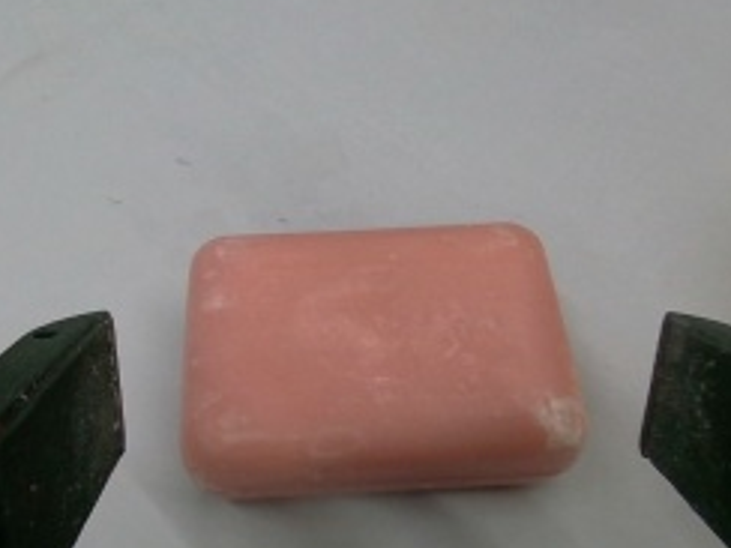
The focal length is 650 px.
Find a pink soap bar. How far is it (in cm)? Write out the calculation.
Location: (378, 375)
Edges: (186, 369), (566, 352)
Apparent span = √((566 − 186)² + (369 − 352)²) = 380 px
True span ≈ 7.3 cm
Distance = focal length × true span / apparent span = 650 × 7.3 / 380 = 12.5 cm
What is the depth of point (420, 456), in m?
0.120
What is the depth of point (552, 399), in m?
0.120
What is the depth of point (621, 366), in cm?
15.4
